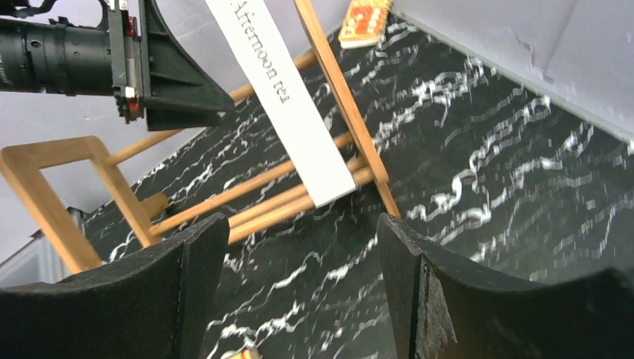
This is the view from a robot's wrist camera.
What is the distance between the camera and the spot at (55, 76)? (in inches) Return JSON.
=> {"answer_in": 10.0}
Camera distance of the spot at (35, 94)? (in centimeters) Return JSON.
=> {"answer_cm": 47.5}
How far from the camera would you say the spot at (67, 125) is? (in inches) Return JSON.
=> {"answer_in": 20.8}
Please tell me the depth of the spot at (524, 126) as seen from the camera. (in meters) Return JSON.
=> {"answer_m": 0.415}
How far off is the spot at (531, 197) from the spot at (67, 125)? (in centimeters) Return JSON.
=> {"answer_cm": 68.7}
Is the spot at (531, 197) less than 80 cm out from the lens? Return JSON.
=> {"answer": true}
